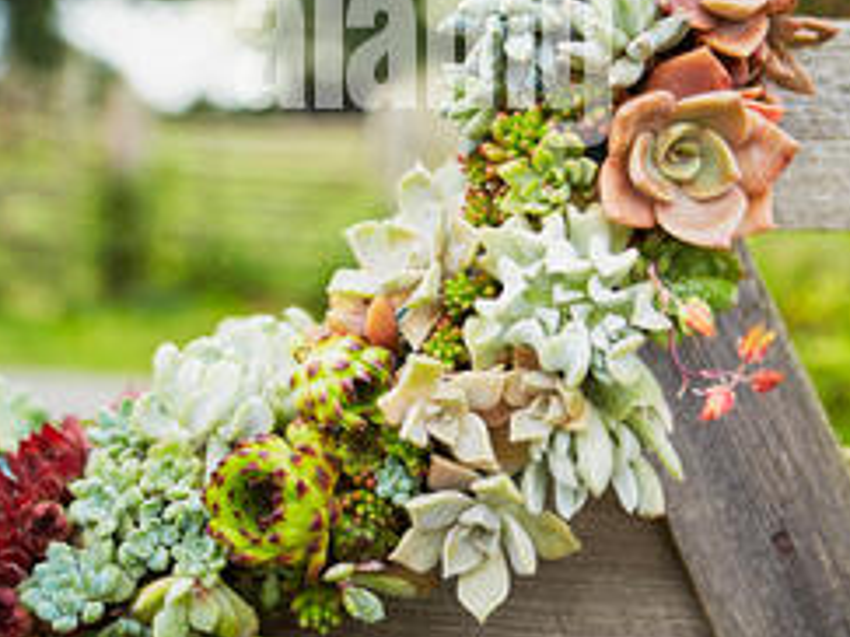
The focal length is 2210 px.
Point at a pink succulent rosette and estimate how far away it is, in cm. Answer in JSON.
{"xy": [694, 155], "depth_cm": 90.3}
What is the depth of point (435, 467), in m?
0.917
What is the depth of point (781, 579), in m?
0.976
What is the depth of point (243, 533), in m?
0.921
